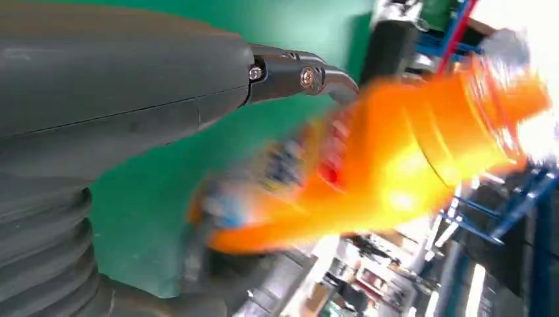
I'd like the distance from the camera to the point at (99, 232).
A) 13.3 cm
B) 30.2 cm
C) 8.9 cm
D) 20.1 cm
B)
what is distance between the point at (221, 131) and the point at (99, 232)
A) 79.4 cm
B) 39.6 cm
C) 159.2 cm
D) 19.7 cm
D)
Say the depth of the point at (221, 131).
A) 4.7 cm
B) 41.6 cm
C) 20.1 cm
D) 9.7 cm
B)
